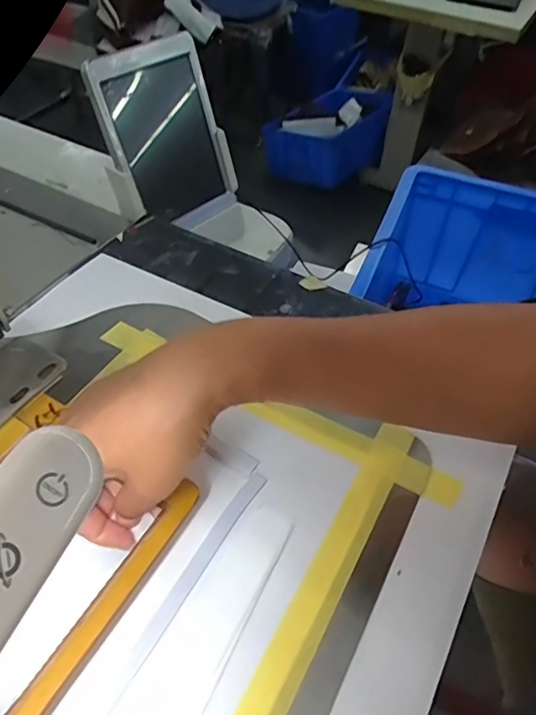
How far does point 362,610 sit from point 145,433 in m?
0.166

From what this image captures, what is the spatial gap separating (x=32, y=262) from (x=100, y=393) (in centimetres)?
29.2

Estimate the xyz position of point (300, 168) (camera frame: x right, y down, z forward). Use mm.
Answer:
(127, -728, 2085)

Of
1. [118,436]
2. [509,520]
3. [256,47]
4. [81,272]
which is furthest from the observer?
[256,47]

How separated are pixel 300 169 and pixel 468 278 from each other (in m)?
1.373

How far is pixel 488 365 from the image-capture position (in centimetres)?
30.1

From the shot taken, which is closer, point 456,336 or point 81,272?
point 456,336

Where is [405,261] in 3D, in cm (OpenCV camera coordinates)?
(22.4, -15.6, 87.6)

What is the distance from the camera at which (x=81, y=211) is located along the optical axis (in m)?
0.609

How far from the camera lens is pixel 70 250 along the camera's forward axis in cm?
53.3

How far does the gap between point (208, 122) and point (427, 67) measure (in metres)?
1.378

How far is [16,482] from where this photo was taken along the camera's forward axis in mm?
148

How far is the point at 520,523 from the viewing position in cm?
42.7

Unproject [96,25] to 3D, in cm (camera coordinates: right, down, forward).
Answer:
(-52.8, -101.9, 165.8)

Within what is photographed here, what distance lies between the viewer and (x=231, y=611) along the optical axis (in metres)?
0.311

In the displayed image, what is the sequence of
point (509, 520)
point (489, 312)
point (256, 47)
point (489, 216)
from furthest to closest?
point (256, 47)
point (489, 216)
point (509, 520)
point (489, 312)

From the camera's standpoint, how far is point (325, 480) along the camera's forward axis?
36.3 centimetres

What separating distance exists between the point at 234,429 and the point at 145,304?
6.08 inches

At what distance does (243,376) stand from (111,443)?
0.073m

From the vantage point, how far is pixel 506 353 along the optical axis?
0.297 metres

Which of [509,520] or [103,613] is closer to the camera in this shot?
[103,613]

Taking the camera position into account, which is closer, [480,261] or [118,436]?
[118,436]

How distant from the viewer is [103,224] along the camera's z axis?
0.606m
